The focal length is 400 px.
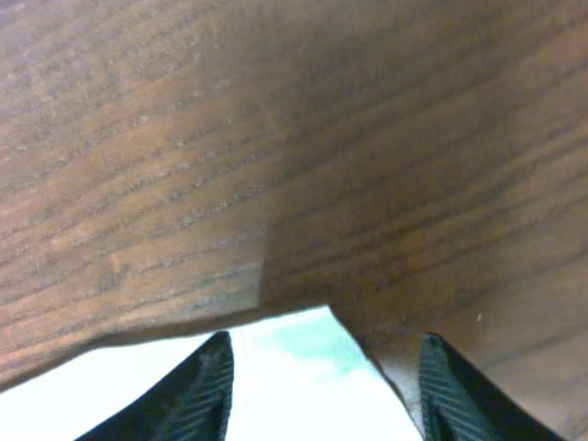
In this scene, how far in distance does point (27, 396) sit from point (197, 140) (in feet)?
0.327

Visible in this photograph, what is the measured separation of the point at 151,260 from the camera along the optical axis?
0.123m

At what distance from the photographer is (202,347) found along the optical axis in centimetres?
8.5

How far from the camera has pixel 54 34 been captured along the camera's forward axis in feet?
0.415

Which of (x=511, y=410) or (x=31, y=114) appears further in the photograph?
(x=31, y=114)

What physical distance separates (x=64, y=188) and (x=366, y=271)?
9.6 cm

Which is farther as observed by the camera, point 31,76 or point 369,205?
point 31,76

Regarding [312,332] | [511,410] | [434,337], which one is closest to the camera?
[511,410]

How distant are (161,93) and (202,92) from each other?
0.043 feet

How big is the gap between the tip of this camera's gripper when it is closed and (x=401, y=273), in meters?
0.032

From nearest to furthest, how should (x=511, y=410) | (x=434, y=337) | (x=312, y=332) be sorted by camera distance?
(x=511, y=410), (x=434, y=337), (x=312, y=332)

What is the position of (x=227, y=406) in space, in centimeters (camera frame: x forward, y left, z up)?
(9.1, 1.5, -4.2)

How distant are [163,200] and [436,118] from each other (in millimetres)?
81

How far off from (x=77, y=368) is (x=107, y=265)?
3.5 cm

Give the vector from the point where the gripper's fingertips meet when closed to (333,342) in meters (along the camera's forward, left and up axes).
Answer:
(0.017, -0.004, 0.000)

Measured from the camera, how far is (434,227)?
104 mm

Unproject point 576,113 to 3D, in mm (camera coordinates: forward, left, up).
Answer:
(95, -72, 27)

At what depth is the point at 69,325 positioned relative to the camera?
13.0 centimetres

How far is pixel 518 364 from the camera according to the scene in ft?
0.332

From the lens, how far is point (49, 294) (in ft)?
0.430

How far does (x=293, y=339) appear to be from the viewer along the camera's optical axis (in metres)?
0.114

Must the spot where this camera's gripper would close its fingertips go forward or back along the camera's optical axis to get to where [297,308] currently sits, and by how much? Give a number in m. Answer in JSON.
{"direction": "forward", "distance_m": 0.019}

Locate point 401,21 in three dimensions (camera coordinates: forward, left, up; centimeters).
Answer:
(10.4, -2.9, 5.3)

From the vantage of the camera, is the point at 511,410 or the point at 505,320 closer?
the point at 511,410

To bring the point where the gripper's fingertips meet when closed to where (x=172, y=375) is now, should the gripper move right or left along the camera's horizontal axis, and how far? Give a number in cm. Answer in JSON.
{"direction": "left", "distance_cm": 2.9}

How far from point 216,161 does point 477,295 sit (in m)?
0.082

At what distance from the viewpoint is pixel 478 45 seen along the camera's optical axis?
0.327 feet
